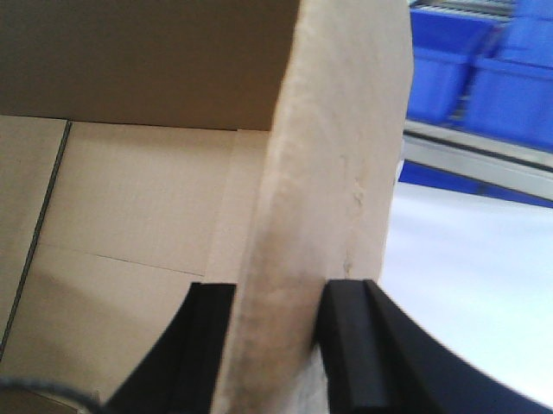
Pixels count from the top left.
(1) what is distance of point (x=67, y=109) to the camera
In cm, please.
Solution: 39.5 cm
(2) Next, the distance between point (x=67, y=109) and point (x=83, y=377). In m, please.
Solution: 0.234 m
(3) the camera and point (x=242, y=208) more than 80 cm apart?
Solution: No
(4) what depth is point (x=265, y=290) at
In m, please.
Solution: 0.077 m
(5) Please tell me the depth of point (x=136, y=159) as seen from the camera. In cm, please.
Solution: 40.0 cm
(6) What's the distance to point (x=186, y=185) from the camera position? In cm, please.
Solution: 37.6 cm
